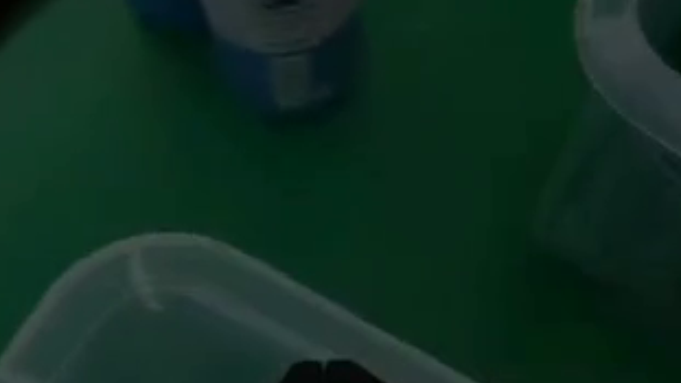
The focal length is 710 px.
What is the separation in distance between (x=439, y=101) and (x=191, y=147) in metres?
0.117

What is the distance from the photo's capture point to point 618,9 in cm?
18.0

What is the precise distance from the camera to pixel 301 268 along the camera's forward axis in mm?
311

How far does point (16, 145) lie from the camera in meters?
0.335

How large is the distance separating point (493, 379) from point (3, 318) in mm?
217

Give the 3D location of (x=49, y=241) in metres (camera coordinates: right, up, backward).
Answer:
(-0.136, -0.023, -0.316)

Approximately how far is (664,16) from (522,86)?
0.437 ft

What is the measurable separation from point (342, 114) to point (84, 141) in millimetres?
125

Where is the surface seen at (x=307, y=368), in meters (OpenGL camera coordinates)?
(-0.005, -0.025, -0.100)

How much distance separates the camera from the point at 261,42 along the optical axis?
0.279 metres

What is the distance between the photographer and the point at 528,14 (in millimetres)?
360

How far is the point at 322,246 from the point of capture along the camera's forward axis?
31.5 centimetres

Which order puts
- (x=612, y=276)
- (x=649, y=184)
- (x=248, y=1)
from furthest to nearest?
(x=612, y=276)
(x=248, y=1)
(x=649, y=184)

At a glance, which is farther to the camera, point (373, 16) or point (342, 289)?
point (373, 16)

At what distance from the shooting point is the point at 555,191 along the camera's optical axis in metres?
0.317

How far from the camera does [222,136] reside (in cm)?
33.6

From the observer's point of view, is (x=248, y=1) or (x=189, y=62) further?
(x=189, y=62)

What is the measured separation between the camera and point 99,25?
1.183ft

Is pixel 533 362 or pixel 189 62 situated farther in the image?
pixel 189 62

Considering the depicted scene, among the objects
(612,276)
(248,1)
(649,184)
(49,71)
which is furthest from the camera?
(49,71)

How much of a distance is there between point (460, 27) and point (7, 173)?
0.750 ft

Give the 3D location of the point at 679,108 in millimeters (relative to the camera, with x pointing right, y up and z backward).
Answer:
(74, 18, -170)

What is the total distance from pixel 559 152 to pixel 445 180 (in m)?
0.052
